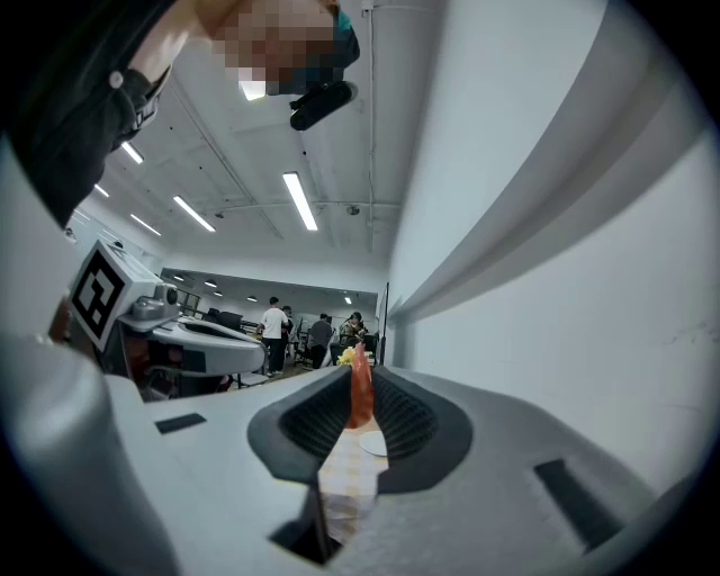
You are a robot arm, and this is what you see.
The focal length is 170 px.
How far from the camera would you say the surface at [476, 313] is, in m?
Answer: approx. 0.667 m
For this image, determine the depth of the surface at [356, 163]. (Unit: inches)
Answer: approx. 77.6 in
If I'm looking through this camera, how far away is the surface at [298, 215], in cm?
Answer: approx. 327.6 cm
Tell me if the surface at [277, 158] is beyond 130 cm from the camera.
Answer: yes
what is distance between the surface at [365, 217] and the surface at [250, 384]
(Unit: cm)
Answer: approx. 298.6 cm
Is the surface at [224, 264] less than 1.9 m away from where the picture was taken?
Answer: no
